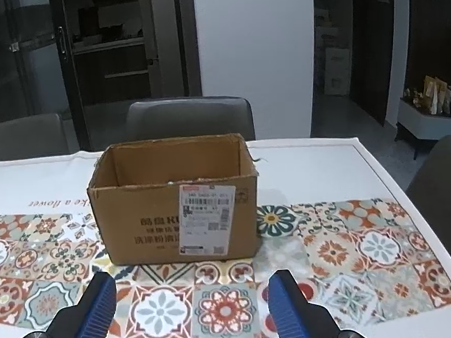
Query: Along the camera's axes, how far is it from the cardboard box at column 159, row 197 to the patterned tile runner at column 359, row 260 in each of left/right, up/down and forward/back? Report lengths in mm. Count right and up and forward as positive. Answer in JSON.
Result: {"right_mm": 313, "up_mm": -102, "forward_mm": 31}
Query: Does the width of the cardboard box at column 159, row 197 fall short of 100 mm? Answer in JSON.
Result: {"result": false}
